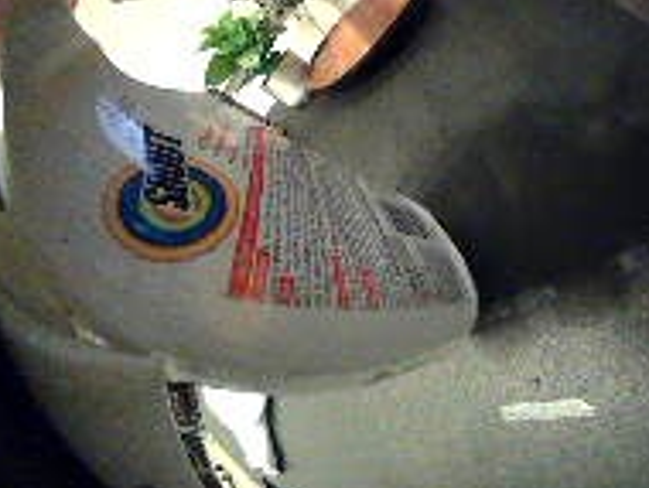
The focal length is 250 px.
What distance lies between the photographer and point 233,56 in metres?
0.391

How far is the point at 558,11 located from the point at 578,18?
0.024m

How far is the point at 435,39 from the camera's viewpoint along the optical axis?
206mm

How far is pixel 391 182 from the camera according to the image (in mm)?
219

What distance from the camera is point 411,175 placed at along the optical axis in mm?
200

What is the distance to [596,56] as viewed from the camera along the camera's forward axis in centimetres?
6.9

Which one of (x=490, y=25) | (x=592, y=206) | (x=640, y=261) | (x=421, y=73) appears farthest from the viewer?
(x=421, y=73)

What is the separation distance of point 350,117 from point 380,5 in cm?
21.7

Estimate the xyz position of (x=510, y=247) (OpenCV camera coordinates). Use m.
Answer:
(0.102, 0.009, 0.124)

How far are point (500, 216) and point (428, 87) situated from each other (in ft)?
0.514

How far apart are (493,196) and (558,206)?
0.140ft

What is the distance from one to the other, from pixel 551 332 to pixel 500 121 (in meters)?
0.143

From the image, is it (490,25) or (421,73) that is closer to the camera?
(490,25)

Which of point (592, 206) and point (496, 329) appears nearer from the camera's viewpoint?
point (592, 206)

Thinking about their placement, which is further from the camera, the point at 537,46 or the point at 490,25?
the point at 490,25

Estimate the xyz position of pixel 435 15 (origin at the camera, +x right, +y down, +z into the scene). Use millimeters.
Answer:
(119, -284, 216)

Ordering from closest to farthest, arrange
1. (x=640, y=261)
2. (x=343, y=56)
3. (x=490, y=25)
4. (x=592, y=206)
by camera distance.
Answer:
(x=640, y=261) → (x=592, y=206) → (x=490, y=25) → (x=343, y=56)

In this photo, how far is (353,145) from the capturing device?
28.6 cm

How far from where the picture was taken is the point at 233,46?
1.185 feet

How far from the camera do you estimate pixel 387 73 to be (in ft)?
0.877

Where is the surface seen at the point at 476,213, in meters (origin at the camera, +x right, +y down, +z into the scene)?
(0.095, -0.015, 0.146)

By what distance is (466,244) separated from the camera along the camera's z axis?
150 millimetres

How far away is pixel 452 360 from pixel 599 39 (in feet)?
0.805
